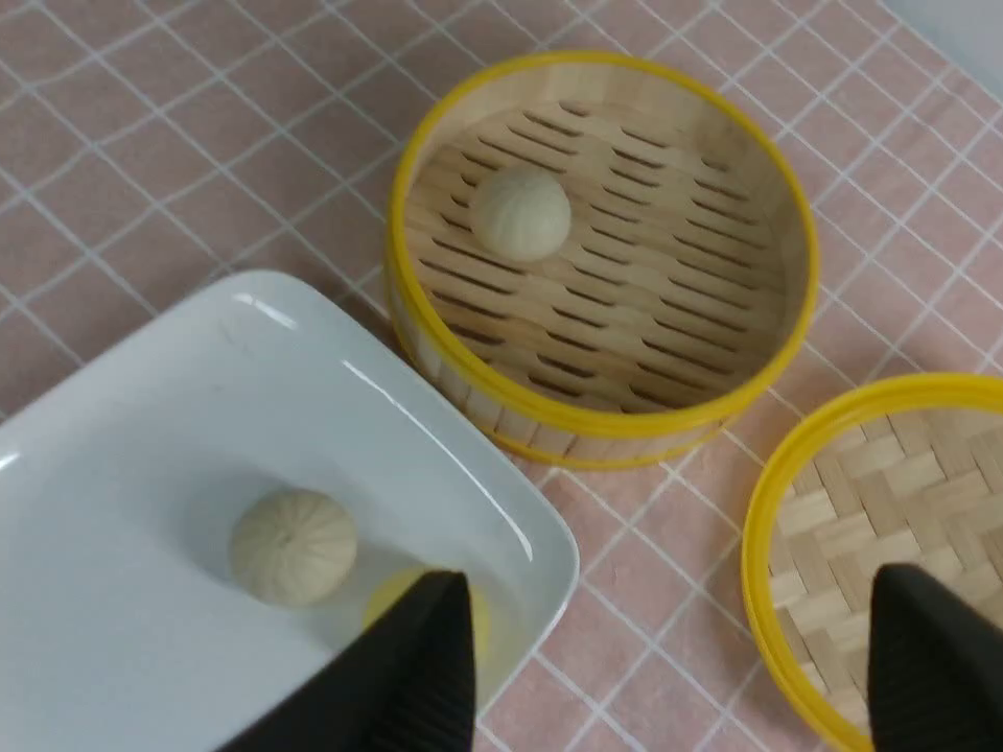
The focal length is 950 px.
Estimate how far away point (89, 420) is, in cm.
43.8
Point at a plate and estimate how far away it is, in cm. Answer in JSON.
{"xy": [114, 651], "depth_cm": 40.8}
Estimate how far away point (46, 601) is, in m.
0.408
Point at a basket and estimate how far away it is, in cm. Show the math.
Position in the image: (602, 348)
Endpoints: (440, 101), (745, 406)
Apparent size = √((745 - 440)² + (406 - 101)²) = 431 px
Actual size ≈ 21.6 cm
Distance = focal length · actual size / apparent size = 950 · 21.6 / 431 = 47.6 cm
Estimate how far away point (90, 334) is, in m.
0.462
